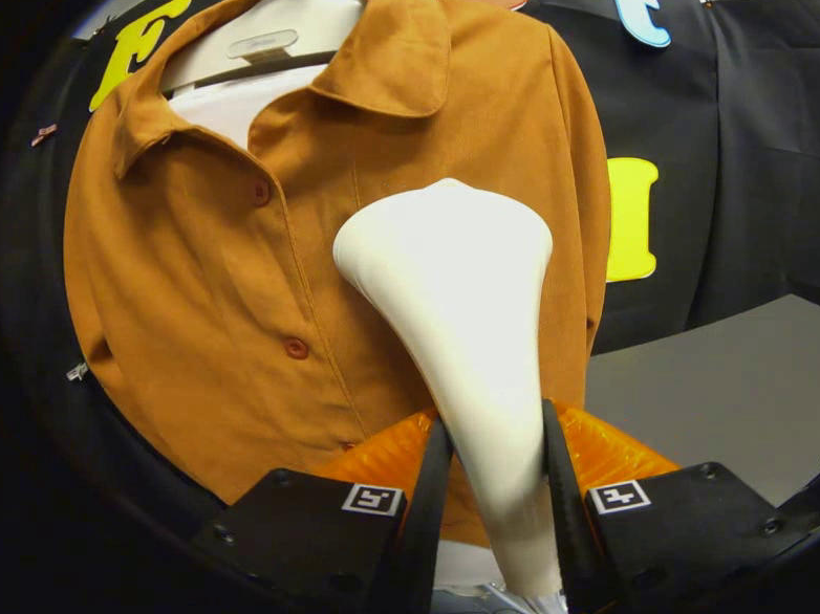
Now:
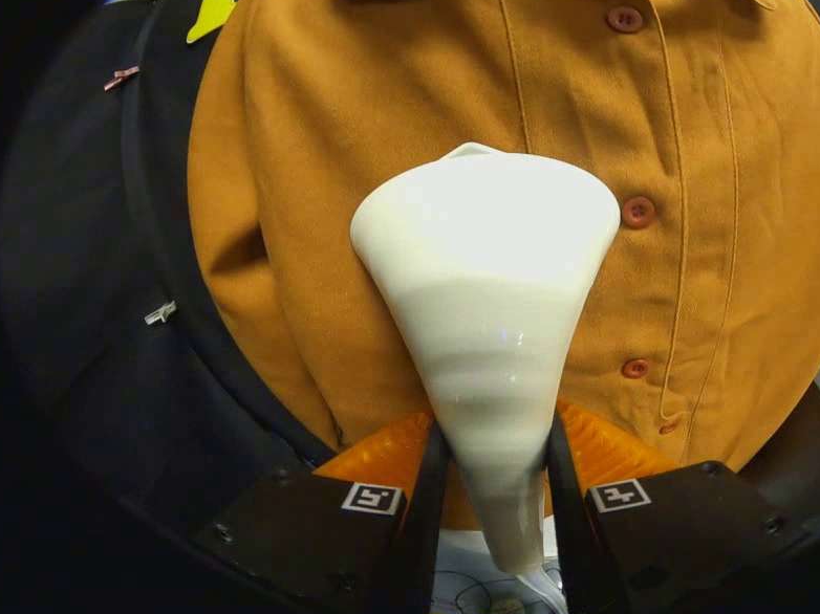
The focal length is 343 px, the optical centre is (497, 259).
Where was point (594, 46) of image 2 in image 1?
[238, 224]
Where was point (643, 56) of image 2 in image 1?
[269, 222]
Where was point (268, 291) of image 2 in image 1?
[121, 377]
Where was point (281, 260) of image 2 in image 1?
[120, 360]
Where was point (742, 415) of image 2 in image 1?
hidden
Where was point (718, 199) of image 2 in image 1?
[348, 334]
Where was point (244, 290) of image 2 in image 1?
[108, 373]
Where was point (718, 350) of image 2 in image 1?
hidden
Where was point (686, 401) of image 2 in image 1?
hidden
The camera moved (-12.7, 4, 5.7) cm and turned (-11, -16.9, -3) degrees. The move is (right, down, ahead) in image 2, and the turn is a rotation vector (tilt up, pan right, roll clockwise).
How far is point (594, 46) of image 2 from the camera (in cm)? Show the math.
Same point in image 1: (238, 224)
Lens distortion: too large to triangulate
Depth ≈ 10.9 cm
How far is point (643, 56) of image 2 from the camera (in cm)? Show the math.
Same point in image 1: (269, 222)
Lens distortion: too large to triangulate
Depth ≈ 10.8 cm
